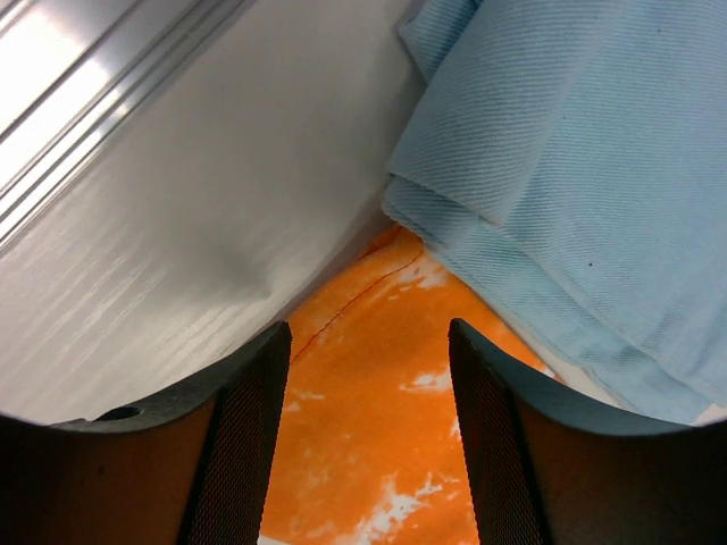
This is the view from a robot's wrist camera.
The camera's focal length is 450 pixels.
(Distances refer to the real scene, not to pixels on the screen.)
direct distance pixel (227, 360)–pixel (293, 183)	0.067m.
pixel (297, 504) camera depth	0.207m.
nearest to cam (pixel (227, 360)|pixel (340, 43))	Pixel (227, 360).
pixel (293, 183) depth from viewpoint	0.149m.
proximity winner pixel (235, 379) vs pixel (43, 422)	Pixel (235, 379).
distance from pixel (43, 422) to pixel (241, 439)	0.100m.
real distance pixel (235, 379) to pixel (297, 504)	0.142m.
